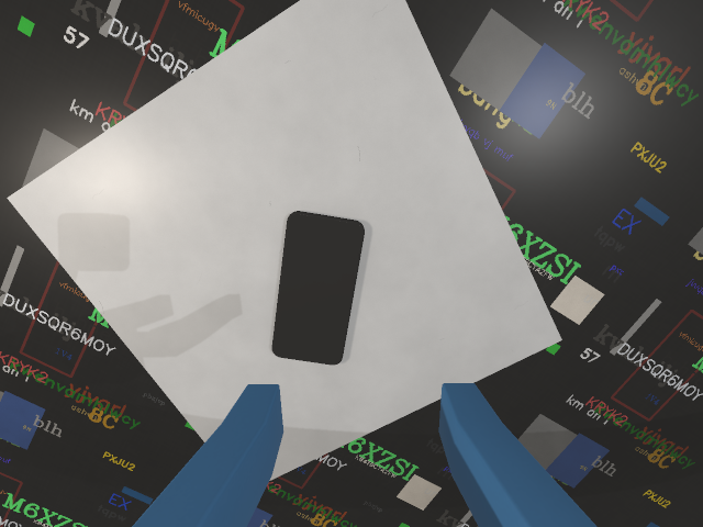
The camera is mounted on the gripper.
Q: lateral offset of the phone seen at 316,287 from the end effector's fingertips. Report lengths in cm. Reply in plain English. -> To be in line with the phone seen at 316,287, the fingertips should slide 3.8 cm to the left.
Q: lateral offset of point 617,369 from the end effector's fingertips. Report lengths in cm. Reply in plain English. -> To be in line with point 617,369, the fingertips should slide 25.9 cm to the right.
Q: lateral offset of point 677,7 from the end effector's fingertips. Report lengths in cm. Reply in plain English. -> To be in line with point 677,7, the fingertips should slide 24.5 cm to the right.
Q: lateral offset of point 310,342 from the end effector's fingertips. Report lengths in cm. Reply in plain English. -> To be in line with point 310,342, the fingertips should slide 4.5 cm to the left.
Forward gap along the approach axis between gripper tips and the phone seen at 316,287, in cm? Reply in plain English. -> In the pointing direction, the distance still to close between the jaws and the phone seen at 316,287 is 20.9 cm.
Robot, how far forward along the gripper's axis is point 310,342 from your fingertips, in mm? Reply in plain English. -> The forward offset of point 310,342 from the gripper's fingertips along the gripper's pointing direction is 207 mm.
